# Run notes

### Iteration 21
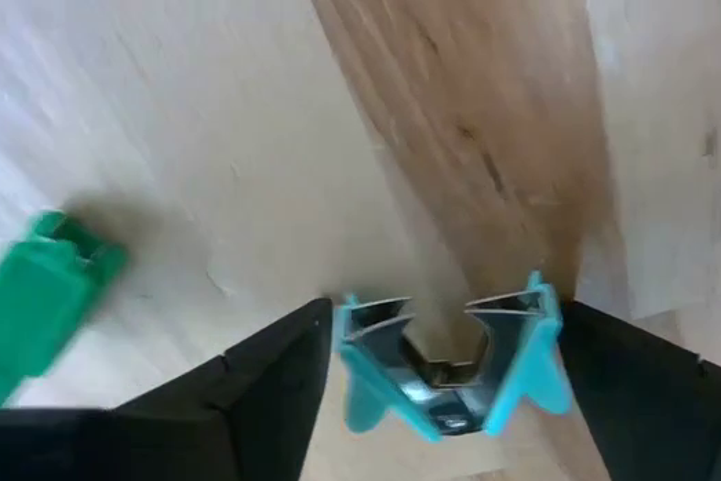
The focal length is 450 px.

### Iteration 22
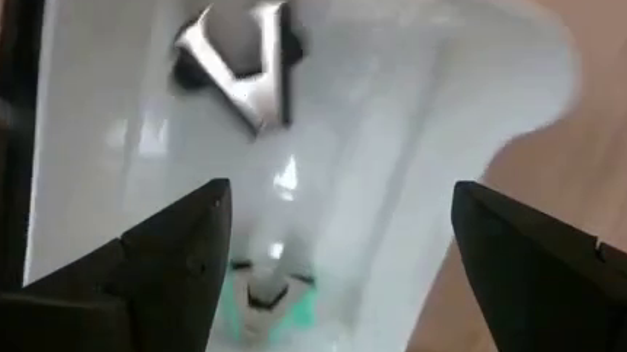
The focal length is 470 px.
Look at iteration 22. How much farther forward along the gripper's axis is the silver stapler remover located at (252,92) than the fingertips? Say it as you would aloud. Nine centimetres
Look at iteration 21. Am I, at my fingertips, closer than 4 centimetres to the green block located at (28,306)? No
